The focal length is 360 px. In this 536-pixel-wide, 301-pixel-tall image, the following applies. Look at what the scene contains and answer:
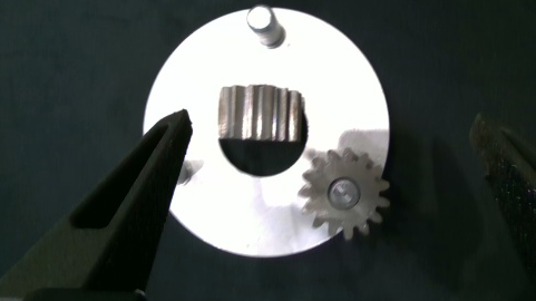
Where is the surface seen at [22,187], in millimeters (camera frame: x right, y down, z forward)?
(-147, 22, 232)

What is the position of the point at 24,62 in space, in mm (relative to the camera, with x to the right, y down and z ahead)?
(-148, -55, 232)

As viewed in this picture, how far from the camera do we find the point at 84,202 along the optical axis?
0.086 metres

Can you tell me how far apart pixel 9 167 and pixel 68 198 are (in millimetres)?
43

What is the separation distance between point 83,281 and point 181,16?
17.8 cm

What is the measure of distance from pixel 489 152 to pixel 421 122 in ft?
0.285

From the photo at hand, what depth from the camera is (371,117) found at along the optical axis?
0.608ft

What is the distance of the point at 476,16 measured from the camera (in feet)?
0.602

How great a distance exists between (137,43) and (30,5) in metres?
0.075

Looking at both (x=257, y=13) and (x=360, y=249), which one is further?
(x=360, y=249)

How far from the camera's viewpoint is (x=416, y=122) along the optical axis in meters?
0.189

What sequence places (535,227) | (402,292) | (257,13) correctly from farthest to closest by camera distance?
1. (402,292)
2. (257,13)
3. (535,227)

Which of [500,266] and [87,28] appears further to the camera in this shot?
[87,28]

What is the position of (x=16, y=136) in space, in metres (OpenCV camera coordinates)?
(-0.152, -0.009, 0.233)

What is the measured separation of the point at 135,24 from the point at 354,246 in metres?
0.181

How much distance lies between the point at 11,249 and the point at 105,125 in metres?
0.095

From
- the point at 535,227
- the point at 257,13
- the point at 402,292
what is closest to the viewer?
the point at 535,227

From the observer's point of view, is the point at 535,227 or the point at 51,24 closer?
the point at 535,227

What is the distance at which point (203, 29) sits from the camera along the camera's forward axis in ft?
0.660

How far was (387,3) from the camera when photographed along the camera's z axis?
0.629ft

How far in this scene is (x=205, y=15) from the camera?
211mm

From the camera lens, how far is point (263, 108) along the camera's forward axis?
0.173 meters

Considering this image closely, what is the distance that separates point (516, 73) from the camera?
18.0cm
